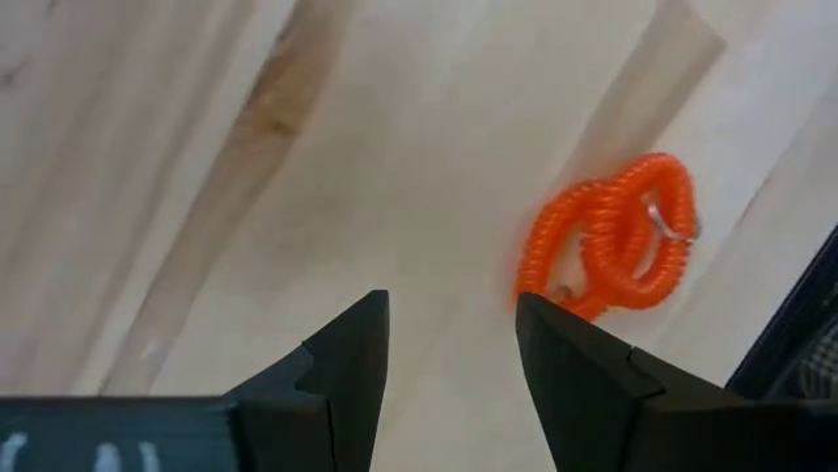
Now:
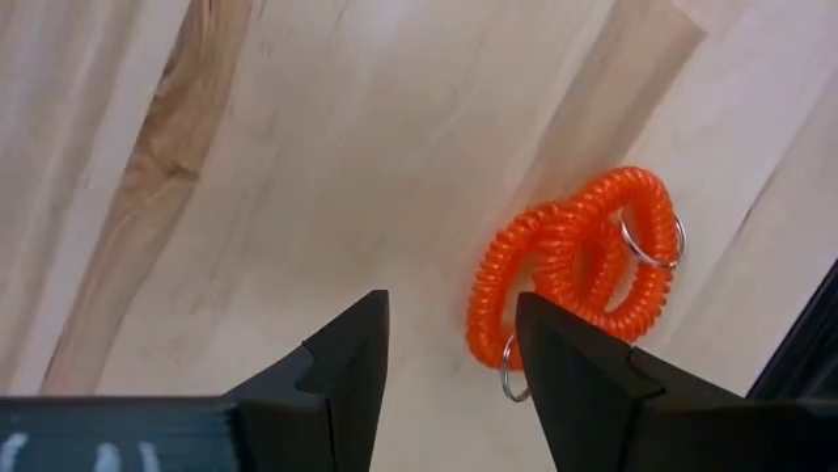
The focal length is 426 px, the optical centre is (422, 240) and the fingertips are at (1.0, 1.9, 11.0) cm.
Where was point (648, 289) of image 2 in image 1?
[669, 261]
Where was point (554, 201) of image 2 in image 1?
[595, 179]
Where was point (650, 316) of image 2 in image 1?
[669, 285]
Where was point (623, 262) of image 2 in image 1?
[650, 237]
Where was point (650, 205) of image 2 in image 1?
[674, 188]
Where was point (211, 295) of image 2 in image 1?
[292, 247]
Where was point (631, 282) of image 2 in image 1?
[655, 254]
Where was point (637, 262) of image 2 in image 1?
[660, 238]
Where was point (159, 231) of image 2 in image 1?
[256, 181]
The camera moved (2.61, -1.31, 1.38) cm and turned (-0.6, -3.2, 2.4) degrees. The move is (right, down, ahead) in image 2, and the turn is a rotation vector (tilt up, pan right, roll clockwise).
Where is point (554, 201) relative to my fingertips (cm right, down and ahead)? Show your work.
In image 1: (595, 179)
Lens distortion: small
Without the rotation = (595, 179) rotated by (0.6, 3.2, -2.4) degrees = (621, 165)
Disparity in x = 621 - 554 = 67 px
Pixels from centre = 621 - 422 = 199 px
Depth = (focal length * move right - pixels from centre * move ahead) / disparity = (426 * 2.61 - 199 * 1.38) / 67 = (1111.86 - 274.62) / 67 = 837.24 / 67 = 12.5 cm
Right of the camera = (x - centre x) * depth / focal length = (554 - 422) * 12.5 / 426 = 3.9 cm
Down from the camera = (y - centre y) * depth / focal length = (201 - 240) * 12.5 / 426 = -1.1 cm
From the fingertips = (right, down, depth) - fingertips = (3.9, -1.1, 12.5) - (1.0, 1.9, 11.0) = (2.9, -3.0, 1.5) cm
Is that point where the fingertips would close? no
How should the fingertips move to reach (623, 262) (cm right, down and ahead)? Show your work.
In image 1: (650, 237)
Lens distortion: small
Without the rotation = (650, 237) rotated by (0.6, 3.2, -2.4) degrees = (681, 222)
Disparity in x = 681 - 623 = 58 px
Pixels from centre = 681 - 422 = 259 px
Depth = (focal length * move right - pixels from centre * move ahead) / disparity = (426 * 2.61 - 259 * 1.38) / 58 = (1111.86 - 357.42) / 58 = 754.44 / 58 = 13.0 cm
Right of the camera = (x - centre x) * depth / focal length = (623 - 422) * 13.0 / 426 = 6.1 cm
Down from the camera = (y - centre y) * depth / focal length = (262 - 240) * 13.0 / 426 = 0.7 cm
From the fingertips = (right, down, depth) - fingertips = (6.1, 0.7, 13.0) - (1.0, 1.9, 11.0) = (5.1, -1.2, 2.0) cm
Is that point where the fingertips would close? no
